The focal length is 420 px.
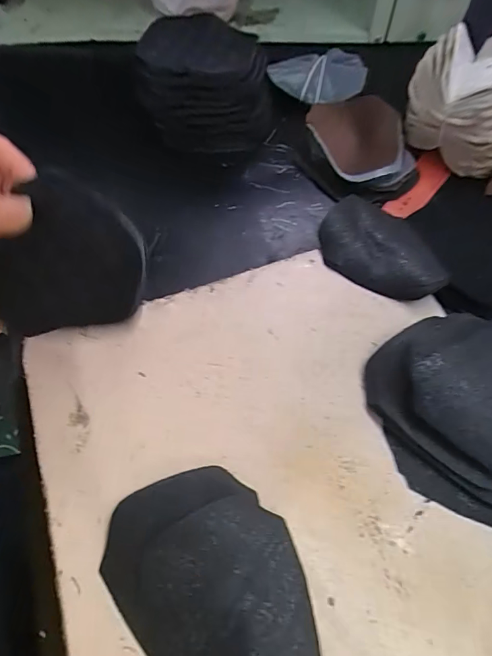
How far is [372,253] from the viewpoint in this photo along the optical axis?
33.2 centimetres

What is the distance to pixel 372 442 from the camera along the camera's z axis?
0.27 m

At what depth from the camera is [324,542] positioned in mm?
241

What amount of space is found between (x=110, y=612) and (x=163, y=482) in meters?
0.07

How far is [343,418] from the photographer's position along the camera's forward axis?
279 mm

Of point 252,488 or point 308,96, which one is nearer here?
point 252,488

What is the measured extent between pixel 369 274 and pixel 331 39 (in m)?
0.39

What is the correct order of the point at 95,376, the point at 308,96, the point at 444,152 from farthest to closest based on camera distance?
the point at 308,96 > the point at 444,152 > the point at 95,376

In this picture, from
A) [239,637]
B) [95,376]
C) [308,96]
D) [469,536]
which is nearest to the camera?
[239,637]

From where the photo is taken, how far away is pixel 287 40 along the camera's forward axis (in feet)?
1.83

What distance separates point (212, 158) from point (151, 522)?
337 mm

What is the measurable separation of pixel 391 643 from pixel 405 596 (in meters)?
0.02

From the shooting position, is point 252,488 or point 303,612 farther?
point 252,488

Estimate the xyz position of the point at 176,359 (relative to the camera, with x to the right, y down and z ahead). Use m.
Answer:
(-0.048, 0.022, 0.296)

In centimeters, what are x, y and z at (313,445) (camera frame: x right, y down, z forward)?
(4.3, 7.4, 26.8)

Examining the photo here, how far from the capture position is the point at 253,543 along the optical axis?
9.20 inches

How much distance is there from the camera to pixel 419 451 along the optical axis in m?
0.26

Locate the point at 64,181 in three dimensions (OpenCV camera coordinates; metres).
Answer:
(-0.102, -0.083, 0.240)

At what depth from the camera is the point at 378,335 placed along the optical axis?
0.31 metres

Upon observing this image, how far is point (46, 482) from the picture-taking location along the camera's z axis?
0.26 metres

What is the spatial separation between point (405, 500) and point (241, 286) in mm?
183

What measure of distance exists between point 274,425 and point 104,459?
10.8 cm
